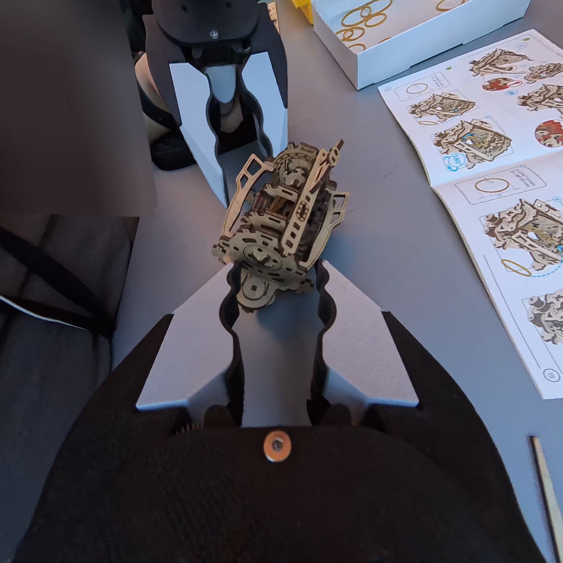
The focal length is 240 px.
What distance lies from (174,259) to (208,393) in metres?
0.205

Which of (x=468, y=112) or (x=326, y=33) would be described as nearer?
(x=468, y=112)

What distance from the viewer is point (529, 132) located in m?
0.177

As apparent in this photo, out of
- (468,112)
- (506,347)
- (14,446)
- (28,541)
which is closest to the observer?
(28,541)

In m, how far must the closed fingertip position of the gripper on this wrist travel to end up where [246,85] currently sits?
0.137

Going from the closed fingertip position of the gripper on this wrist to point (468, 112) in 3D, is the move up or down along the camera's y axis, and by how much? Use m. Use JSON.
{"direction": "up", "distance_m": 0.131}

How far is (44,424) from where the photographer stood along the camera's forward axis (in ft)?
0.563

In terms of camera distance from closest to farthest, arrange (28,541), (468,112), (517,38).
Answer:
(28,541), (468,112), (517,38)

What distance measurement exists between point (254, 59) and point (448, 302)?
0.724 feet

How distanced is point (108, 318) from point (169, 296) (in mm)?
60

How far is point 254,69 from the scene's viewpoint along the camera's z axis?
17.6 cm

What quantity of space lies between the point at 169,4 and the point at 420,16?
1.001 ft

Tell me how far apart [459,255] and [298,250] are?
11.6 centimetres

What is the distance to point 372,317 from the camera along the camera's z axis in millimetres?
90

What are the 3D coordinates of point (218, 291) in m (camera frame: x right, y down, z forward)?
(-0.028, 0.004, 0.105)

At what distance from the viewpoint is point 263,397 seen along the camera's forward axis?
162 millimetres

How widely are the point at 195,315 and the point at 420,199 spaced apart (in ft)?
0.622

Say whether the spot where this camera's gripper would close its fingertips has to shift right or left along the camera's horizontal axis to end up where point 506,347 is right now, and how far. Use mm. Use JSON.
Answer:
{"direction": "right", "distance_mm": 129}

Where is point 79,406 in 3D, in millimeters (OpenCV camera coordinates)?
(-166, 103, 194)

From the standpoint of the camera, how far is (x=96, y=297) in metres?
0.214

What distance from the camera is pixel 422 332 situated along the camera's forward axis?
14.9cm

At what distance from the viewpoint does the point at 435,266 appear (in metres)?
0.164

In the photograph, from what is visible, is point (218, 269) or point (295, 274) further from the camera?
point (218, 269)

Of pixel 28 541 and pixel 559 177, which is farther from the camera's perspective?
pixel 559 177

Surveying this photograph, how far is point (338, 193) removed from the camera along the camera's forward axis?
155 mm

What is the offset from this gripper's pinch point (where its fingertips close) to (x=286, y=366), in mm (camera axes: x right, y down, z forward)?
(5, 72, 12)

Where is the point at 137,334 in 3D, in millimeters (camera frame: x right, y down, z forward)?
(-131, 49, 216)
